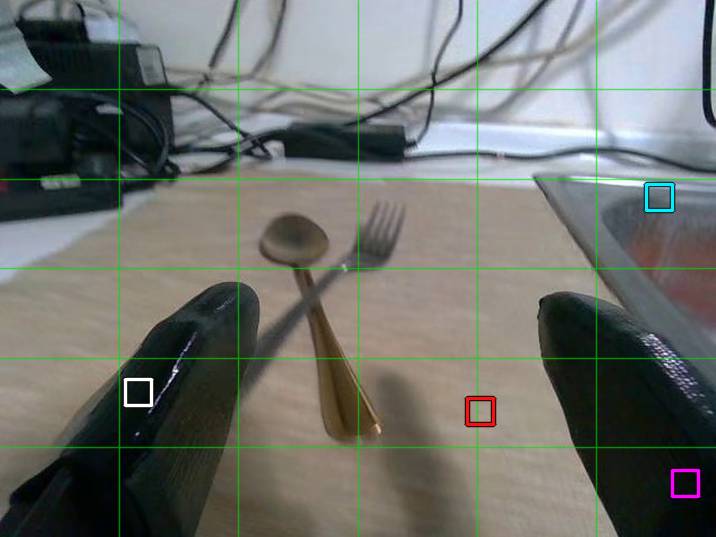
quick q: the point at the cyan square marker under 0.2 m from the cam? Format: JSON {"answer": false}
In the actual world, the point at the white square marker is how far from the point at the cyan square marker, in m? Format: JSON {"answer_m": 0.485}
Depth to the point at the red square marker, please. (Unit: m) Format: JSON {"answer_m": 0.167}
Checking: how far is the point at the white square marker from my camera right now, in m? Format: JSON {"answer_m": 0.063}
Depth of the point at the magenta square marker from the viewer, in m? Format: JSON {"answer_m": 0.058}
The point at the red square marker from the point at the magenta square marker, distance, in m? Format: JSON {"answer_m": 0.112}
